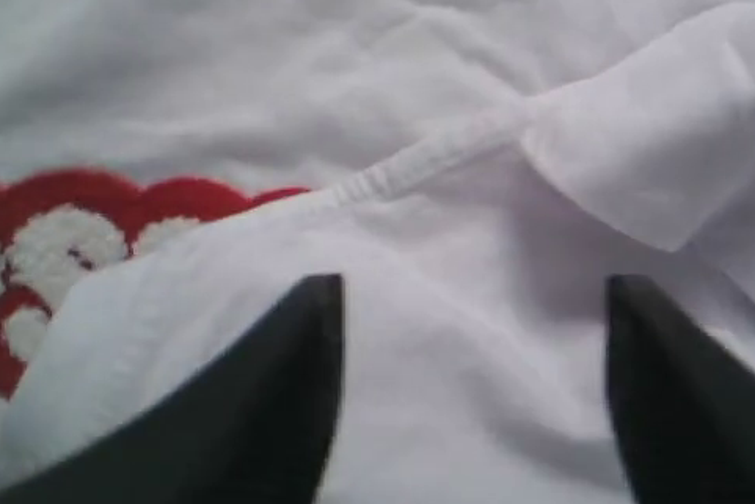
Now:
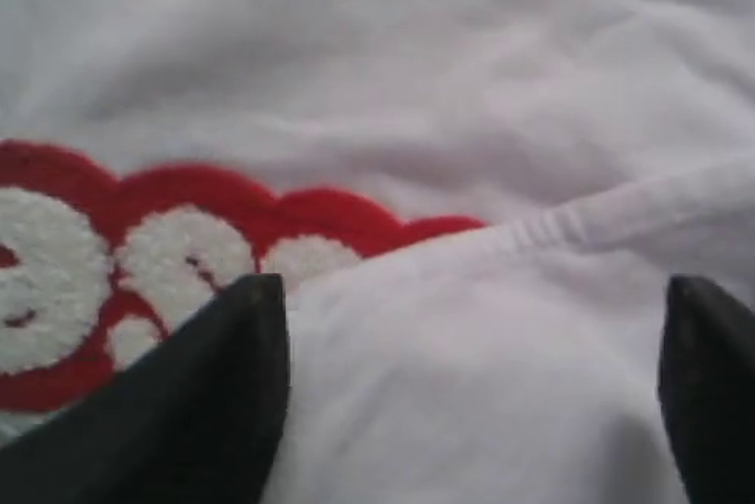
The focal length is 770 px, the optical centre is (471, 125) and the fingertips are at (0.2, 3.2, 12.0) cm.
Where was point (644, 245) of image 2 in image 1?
[429, 188]
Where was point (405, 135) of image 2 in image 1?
[244, 126]
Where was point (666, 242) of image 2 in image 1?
[443, 184]
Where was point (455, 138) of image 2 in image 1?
[284, 124]
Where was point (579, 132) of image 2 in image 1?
[378, 109]
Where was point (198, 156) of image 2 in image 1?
[72, 161]
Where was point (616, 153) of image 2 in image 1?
[405, 121]
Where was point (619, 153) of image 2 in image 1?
[407, 121]
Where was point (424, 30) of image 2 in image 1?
[254, 39]
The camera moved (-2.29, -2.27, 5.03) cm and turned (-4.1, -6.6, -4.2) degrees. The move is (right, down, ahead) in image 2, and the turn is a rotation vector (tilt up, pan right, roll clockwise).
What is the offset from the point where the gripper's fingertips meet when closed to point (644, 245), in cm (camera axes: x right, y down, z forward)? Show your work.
In image 1: (429, 188)
Lens distortion: small
Corrected for the turn = (429, 188) rotated by (4.1, 6.6, 4.2) degrees = (515, 133)
Disparity in x = 515 - 644 = -129 px
Pixels from centre = 515 - 471 = 44 px
Depth = (focal length · move right - pixels from centre · move ahead) / disparity = (770 · (-2.29) - 44 · 5.03) / (-129) = (-1763.3 - 221.32) / (-129) = -1984.62 / (-129) = 15.4 cm
Right of the camera = (x - centre x) · depth / focal length = (644 - 471) · 15.4 / 770 = 3.5 cm
Down from the camera = (y - centre y) · depth / focal length = (245 - 125) · 15.4 / 770 = 2.4 cm
From the fingertips = (right, down, depth) - fingertips = (3.5, 2.4, 15.4) - (0.2, 3.2, 12.0) = (3.3, -0.8, 3.4) cm
Would closing now pinch that exact spot? no
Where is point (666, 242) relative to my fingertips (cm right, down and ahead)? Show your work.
In image 1: (443, 184)
Lens distortion: small
Corrected for the turn = (443, 184) rotated by (4.1, 6.6, 4.2) degrees = (530, 130)
Disparity in x = 530 - 666 = -136 px
Pixels from centre = 530 - 471 = 59 px
Depth = (focal length · move right - pixels from centre · move ahead) / disparity = (770 · (-2.29) - 59 · 5.03) / (-136) = (-1763.3 - 296.77) / (-136) = -2060.07 / (-136) = 15.1 cm
Right of the camera = (x - centre x) · depth / focal length = (666 - 471) · 15.1 / 770 = 3.8 cm
Down from the camera = (y - centre y) · depth / focal length = (242 - 125) · 15.1 / 770 = 2.3 cm
From the fingertips = (right, down, depth) - fingertips = (3.8, 2.3, 15.1) - (0.2, 3.2, 12.0) = (3.6, -0.9, 3.1) cm
Would closing now pinch that exact spot? no
